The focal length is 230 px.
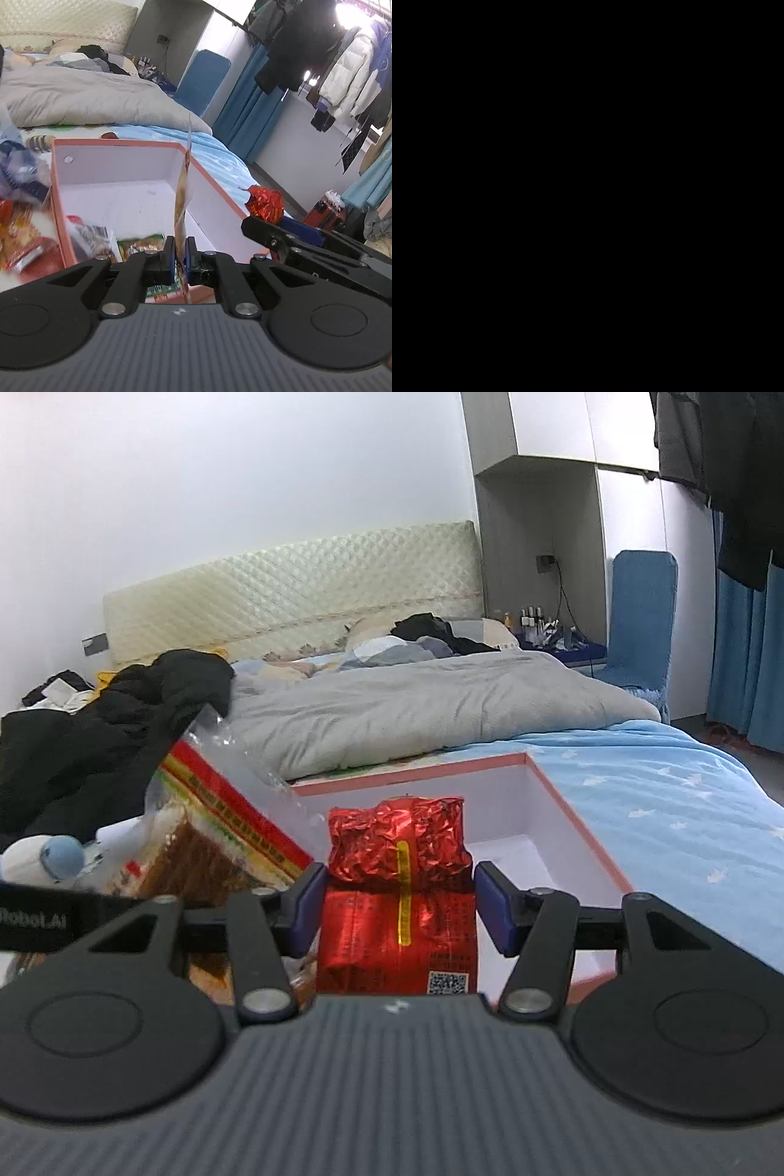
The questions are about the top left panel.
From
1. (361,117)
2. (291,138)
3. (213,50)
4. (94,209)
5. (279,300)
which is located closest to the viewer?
(279,300)

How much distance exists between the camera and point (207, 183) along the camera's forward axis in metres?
0.479

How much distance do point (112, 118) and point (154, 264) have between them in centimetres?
69.7

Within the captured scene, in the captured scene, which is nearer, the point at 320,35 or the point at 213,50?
the point at 320,35

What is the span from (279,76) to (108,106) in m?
1.094

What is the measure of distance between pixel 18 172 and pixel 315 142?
87.63 inches

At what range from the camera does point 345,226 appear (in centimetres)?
135.0

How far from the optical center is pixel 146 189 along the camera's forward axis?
1.769ft

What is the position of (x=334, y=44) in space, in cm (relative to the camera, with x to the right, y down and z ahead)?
(95.7, -100.2, 104.4)

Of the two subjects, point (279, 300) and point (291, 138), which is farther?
point (291, 138)

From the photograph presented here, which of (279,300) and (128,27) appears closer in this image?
(279,300)

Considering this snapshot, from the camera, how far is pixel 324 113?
1.359 meters

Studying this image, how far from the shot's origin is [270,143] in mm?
2266

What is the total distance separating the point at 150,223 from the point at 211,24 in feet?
5.840

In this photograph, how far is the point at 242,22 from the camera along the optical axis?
1562mm

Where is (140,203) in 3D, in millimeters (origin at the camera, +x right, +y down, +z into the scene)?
(-124, 16, 494)

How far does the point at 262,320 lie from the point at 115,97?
83.3 cm

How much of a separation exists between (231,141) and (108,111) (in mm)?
1869

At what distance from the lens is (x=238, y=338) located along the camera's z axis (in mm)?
49

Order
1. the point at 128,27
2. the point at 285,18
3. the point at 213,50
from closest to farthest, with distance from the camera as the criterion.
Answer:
the point at 285,18 < the point at 128,27 < the point at 213,50

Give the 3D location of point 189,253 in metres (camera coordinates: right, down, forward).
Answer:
(-0.003, 0.030, 0.117)

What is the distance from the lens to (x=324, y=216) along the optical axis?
57.51 inches

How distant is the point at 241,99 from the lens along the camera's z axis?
2.226 metres
